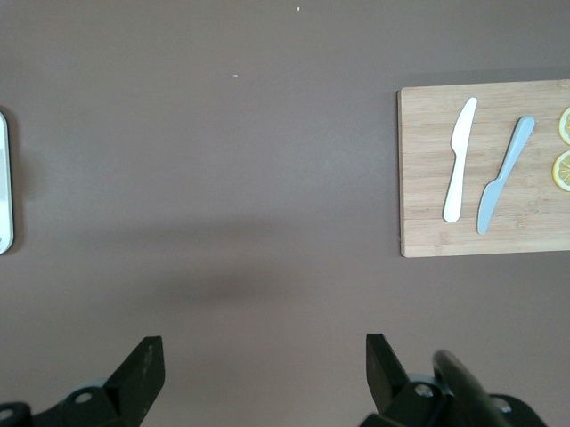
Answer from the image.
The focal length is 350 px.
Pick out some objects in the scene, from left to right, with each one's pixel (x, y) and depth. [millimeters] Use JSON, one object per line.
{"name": "white knife", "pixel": [6, 224], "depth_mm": 499}
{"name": "white knife", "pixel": [460, 134], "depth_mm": 475}
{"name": "light blue knife", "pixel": [523, 131], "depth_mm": 474}
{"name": "wooden cutting board", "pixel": [532, 213], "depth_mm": 487}

